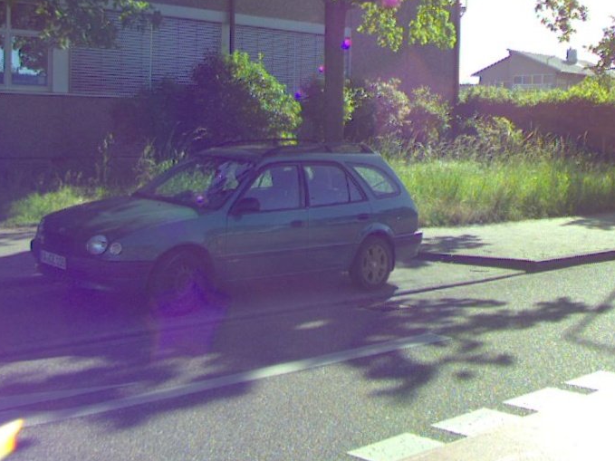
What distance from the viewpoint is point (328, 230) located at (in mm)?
8863

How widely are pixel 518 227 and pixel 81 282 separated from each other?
8644 millimetres

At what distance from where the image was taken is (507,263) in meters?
11.3

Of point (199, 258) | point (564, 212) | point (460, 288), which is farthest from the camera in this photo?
point (564, 212)

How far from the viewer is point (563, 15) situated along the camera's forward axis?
63.0ft

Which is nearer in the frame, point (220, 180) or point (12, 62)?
point (220, 180)

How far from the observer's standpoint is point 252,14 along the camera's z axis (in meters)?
25.3

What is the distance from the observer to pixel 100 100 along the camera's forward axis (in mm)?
22157

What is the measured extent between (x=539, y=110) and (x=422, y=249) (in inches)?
761

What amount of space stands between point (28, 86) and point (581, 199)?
41.4 ft

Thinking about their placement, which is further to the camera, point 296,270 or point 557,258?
point 557,258

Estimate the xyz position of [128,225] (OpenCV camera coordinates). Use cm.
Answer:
(-151, -4, 749)

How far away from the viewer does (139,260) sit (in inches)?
293

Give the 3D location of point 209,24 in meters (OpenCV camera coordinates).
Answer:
(-2.73, -5.51, 24.43)

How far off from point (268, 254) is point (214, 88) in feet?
32.7

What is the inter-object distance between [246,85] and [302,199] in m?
9.40

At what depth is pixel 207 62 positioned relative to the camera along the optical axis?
60.1ft

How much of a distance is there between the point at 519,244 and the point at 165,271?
6.34 metres

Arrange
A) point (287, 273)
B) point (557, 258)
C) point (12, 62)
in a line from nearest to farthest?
point (287, 273)
point (557, 258)
point (12, 62)

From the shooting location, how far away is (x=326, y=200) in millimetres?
9726

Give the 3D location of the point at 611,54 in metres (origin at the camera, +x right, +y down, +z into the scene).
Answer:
(8.08, -4.55, 24.39)

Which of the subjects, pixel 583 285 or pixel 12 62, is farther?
pixel 12 62

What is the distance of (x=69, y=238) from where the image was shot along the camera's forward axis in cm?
765
